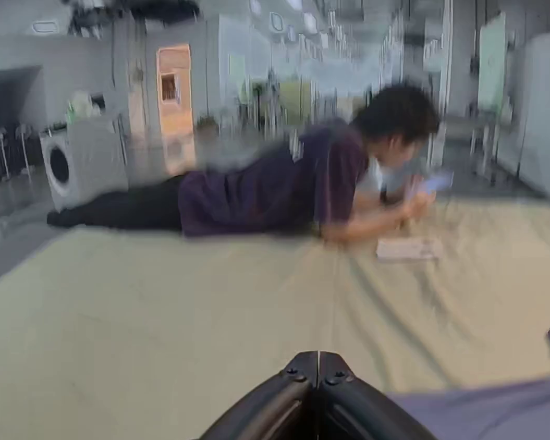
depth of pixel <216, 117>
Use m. 6.874 m from the camera.
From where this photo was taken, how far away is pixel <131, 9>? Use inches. 198.8 in.
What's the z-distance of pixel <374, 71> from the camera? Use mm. 6114 mm.
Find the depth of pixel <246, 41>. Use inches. Its depth is about 248.0 in.
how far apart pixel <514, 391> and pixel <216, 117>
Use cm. 736.0 cm
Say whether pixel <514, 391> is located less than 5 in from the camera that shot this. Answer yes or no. No.
